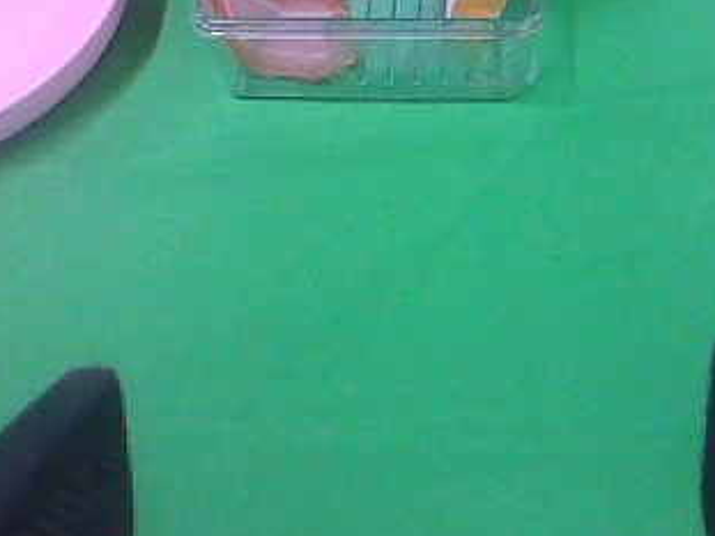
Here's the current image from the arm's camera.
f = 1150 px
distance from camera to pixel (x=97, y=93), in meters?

About 0.470 m

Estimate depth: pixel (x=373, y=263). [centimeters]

About 41.5 cm

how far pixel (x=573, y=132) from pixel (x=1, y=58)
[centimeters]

About 23.5 cm

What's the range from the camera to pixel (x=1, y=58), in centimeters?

About 47.2 cm

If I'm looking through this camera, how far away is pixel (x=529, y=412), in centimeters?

About 37.7 cm

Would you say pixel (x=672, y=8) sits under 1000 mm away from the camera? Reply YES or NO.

YES

